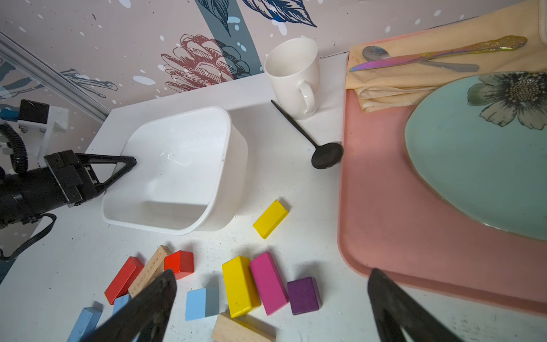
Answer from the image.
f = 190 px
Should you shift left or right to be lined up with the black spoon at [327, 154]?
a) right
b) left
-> a)
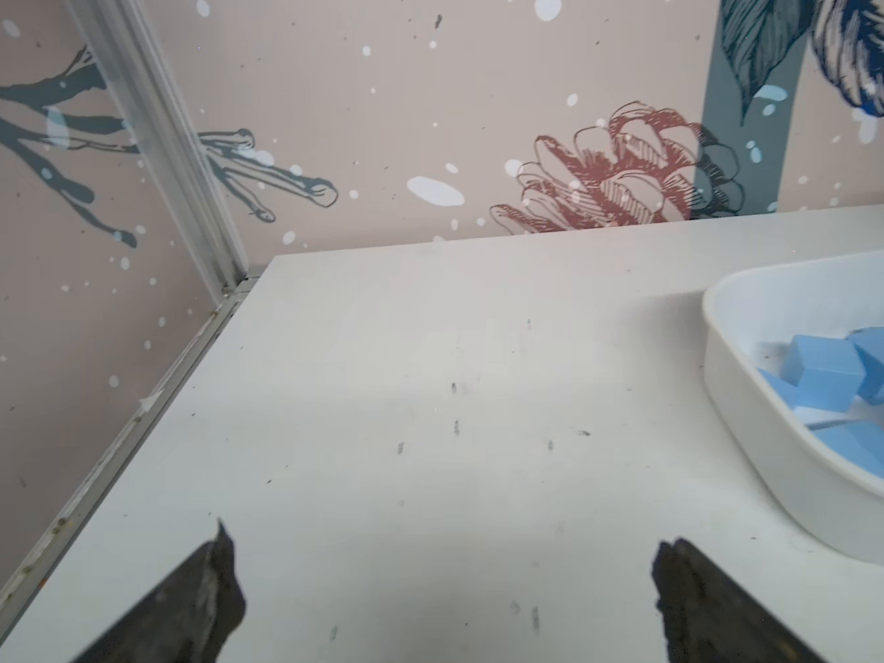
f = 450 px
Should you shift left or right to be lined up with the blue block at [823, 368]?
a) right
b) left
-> a)
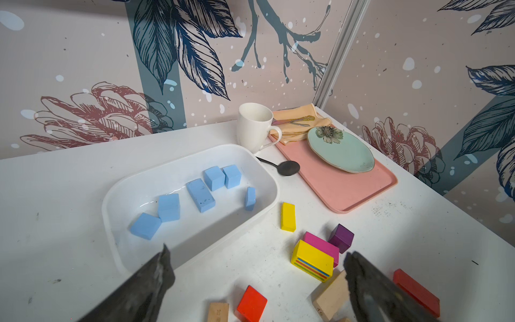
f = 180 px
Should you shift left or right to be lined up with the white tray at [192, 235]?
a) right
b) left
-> b)
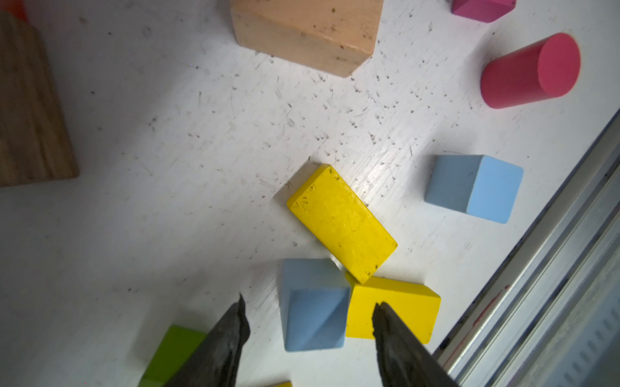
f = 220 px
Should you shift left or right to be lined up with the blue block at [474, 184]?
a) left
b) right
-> b)
